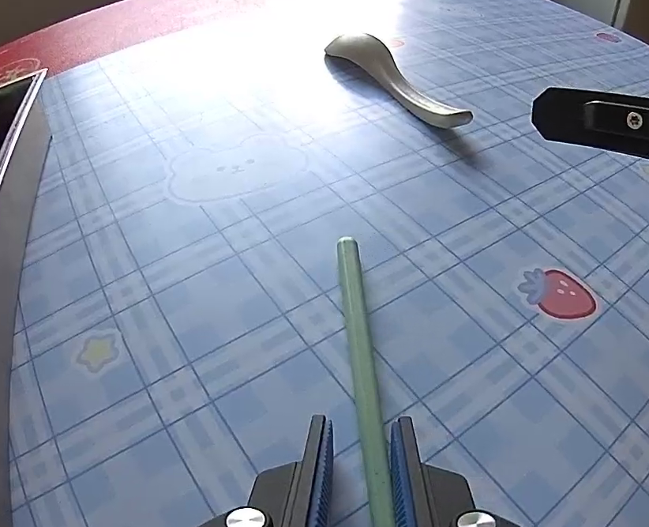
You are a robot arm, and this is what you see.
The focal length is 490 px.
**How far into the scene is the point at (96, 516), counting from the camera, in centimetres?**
11.2 centimetres

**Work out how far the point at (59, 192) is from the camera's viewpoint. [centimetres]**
21.6 centimetres

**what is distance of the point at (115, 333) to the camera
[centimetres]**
15.7 centimetres

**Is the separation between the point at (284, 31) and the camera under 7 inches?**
no

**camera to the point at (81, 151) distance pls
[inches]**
9.5 inches

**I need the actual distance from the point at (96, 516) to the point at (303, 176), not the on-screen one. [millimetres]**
159 millimetres

